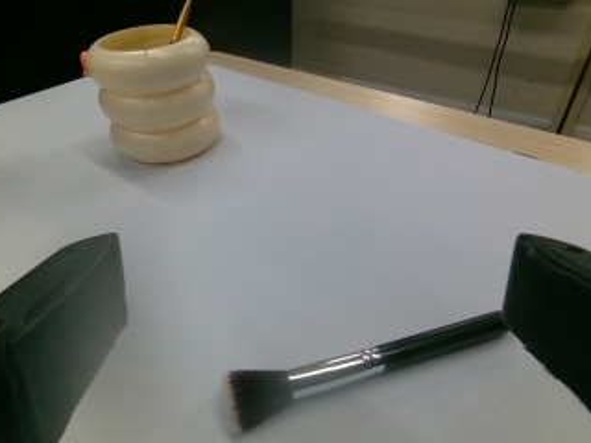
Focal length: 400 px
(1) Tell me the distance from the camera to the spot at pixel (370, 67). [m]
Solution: I'd say 1.540 metres.
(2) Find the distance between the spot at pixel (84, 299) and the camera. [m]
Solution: Roughly 0.071 metres from the viewpoint.
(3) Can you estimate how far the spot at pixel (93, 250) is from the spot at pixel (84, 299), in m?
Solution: 0.012 metres or so.
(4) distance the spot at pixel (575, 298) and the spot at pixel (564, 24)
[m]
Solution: Around 1.417 metres.
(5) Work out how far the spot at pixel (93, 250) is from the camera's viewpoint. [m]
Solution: The depth is 0.079 metres.
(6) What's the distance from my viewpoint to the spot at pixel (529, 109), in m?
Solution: It's about 1.319 metres away.
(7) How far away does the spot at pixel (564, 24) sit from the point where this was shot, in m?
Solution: Maybe 1.156 metres.
